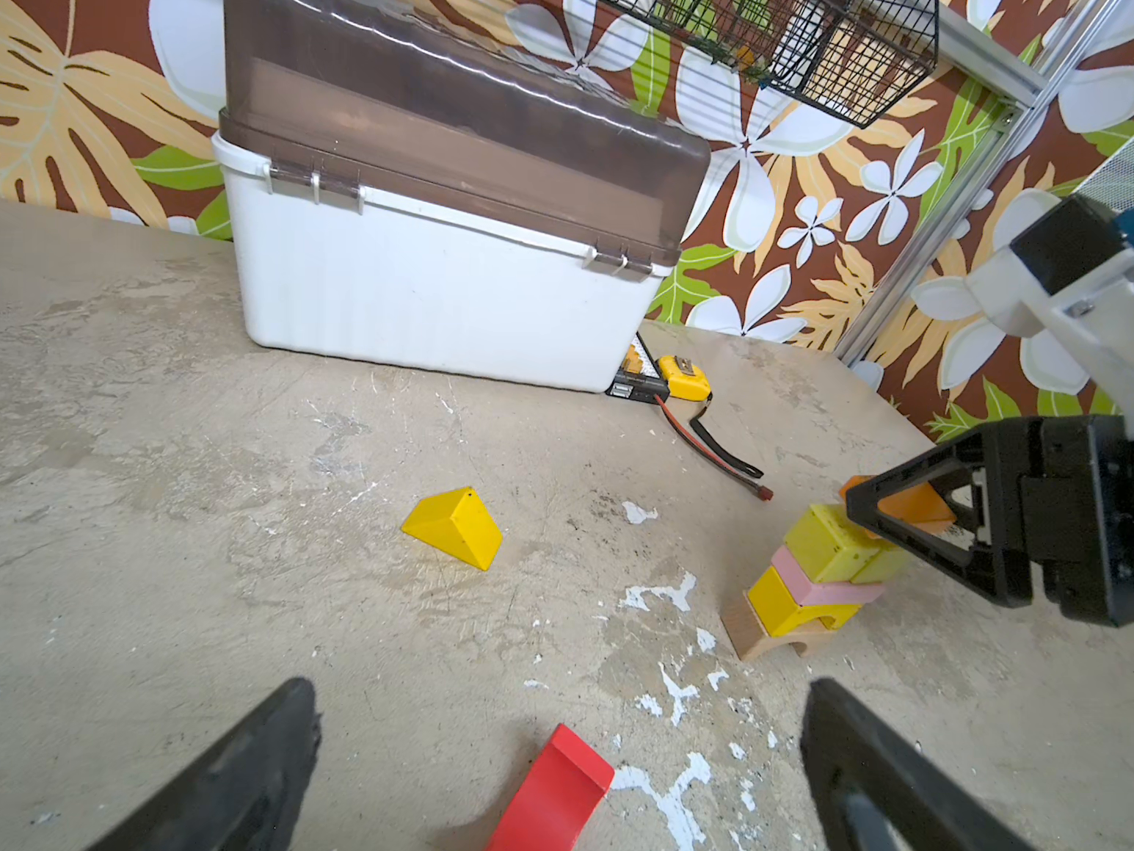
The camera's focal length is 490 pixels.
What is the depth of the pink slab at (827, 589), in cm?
30.3
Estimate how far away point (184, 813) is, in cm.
6.3
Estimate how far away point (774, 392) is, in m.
0.638
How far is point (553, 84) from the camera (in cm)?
31.8
